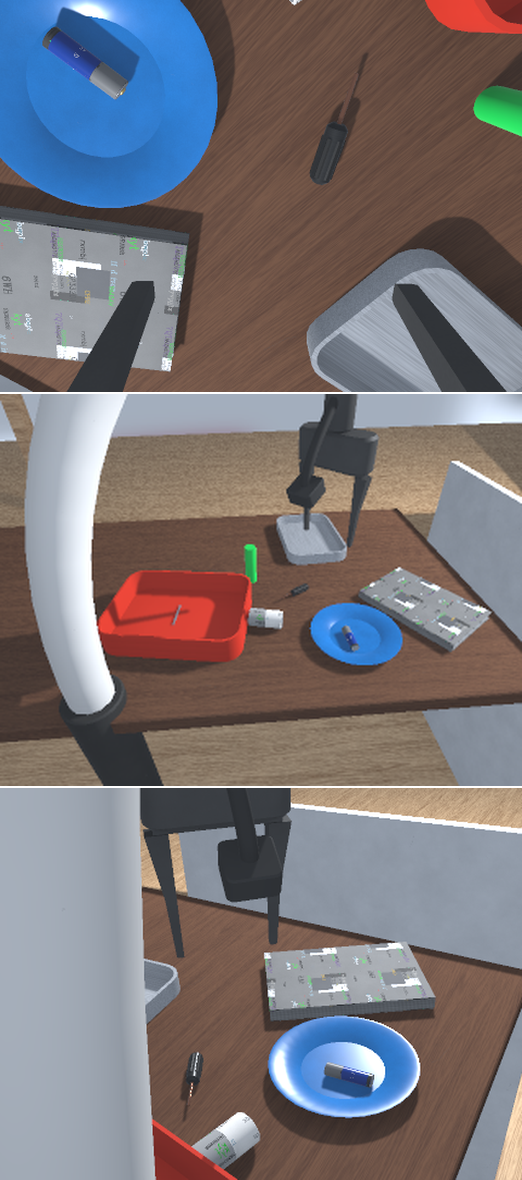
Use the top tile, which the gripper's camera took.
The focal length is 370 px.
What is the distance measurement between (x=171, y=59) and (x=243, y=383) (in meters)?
0.30

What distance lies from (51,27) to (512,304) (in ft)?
1.36

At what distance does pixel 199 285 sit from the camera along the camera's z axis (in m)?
0.31

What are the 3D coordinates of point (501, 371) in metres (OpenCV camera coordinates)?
(0.230, 0.168, 0.368)

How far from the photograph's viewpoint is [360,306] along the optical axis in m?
0.30

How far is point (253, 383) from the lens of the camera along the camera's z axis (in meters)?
0.36

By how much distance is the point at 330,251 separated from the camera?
11.87 inches

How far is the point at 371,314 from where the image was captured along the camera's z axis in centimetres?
32.8

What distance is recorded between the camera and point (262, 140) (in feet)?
0.85

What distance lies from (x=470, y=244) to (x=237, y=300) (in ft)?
0.64

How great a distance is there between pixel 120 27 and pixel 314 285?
0.24 m

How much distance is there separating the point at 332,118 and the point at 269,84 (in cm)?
4.9

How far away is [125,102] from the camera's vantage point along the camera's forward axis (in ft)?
0.78

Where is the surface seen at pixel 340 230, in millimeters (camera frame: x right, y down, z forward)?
(62, 27, 294)

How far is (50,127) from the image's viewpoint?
0.791 feet

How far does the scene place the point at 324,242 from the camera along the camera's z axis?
0.977 ft

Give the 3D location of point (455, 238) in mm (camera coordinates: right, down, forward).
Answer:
(154, 34, 303)
